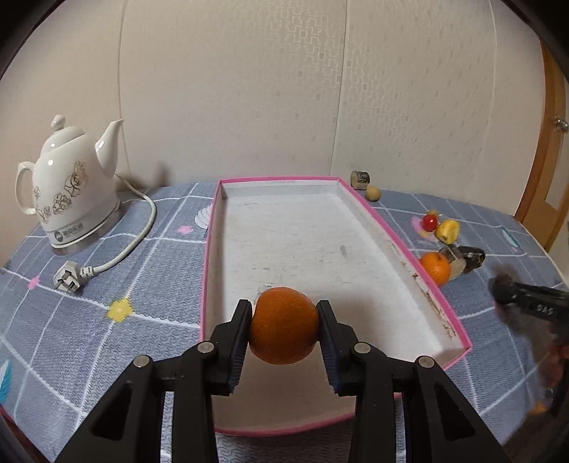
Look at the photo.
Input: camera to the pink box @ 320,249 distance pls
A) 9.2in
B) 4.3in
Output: A)
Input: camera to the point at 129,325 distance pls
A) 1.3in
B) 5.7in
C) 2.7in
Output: B)
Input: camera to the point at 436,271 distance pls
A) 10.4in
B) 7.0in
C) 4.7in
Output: B)
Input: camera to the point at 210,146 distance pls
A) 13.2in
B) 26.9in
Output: A)
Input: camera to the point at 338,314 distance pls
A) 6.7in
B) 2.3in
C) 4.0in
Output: A)
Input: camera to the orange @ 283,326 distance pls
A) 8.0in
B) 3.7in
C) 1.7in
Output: B)
